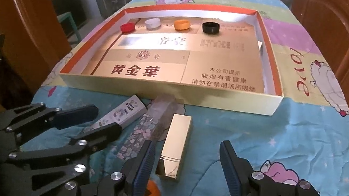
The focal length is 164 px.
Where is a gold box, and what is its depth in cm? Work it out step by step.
Location: (176, 143)
Endpoints: (164, 142), (185, 148)
Size in the image = √((185 - 164)² + (148 - 142)²) = 22 px
Actual size ≈ 1.8 cm
Depth = focal length × actual size / size in the image = 164 × 1.8 / 22 = 13.4 cm
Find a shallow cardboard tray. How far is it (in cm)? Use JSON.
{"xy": [170, 94], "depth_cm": 17.0}
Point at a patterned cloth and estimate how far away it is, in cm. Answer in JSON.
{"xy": [284, 132], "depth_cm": 14.9}
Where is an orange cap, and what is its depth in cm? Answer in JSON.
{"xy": [149, 194], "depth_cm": 11.3}
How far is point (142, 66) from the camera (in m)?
0.22
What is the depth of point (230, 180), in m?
0.09
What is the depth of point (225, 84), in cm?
19.3
